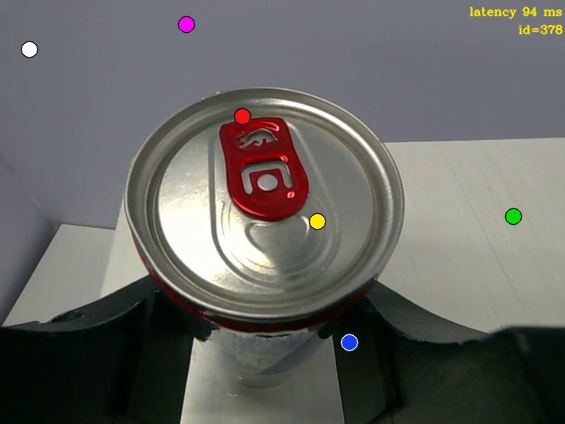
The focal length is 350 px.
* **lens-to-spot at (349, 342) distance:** 4.1 inches
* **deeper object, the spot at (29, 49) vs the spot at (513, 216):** the spot at (29, 49)
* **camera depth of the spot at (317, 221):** 3.4 inches
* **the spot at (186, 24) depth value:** 12.6 inches
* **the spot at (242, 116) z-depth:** 4.0 inches
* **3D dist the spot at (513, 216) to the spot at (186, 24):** 12.5 inches
